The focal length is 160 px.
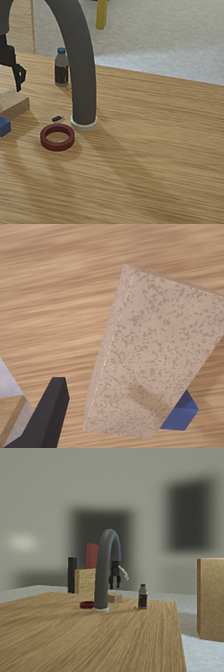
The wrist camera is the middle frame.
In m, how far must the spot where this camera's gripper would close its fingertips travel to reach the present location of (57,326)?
0.116

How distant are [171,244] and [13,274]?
0.444 feet

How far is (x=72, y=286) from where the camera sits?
5.70 inches

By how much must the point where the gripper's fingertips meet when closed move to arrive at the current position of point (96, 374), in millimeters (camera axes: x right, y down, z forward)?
(-39, 10, 68)

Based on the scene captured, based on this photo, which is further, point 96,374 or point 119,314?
point 96,374

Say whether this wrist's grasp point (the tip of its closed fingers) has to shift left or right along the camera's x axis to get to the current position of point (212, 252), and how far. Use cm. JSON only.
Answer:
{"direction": "right", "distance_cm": 6.1}

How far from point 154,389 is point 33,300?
136 millimetres

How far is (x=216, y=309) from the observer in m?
0.107

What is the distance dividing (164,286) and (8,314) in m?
0.142

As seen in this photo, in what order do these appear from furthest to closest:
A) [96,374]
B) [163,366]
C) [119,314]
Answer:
1. [96,374]
2. [163,366]
3. [119,314]

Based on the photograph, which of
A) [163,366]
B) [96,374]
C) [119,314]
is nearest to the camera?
[119,314]

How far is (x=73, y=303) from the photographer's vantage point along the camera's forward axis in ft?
0.500

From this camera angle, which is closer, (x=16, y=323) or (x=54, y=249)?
(x=54, y=249)

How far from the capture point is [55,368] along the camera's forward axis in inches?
7.42

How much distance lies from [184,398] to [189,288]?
0.457 ft

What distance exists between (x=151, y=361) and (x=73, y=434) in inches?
8.13

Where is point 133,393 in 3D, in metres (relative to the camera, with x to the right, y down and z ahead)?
(0.019, 0.050, 0.141)

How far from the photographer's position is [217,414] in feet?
0.810

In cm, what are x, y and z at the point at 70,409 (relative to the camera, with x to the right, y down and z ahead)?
(-5.8, 10.3, 22.4)

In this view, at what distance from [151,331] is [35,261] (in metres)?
0.111

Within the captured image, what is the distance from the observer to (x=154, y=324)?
0.110 metres

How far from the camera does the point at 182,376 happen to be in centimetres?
13.5

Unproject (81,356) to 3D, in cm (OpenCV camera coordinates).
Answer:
(-3.5, 2.3, 18.2)

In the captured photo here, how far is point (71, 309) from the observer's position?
0.155 metres

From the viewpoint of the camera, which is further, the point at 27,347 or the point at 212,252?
the point at 27,347

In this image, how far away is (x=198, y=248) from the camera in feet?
0.443
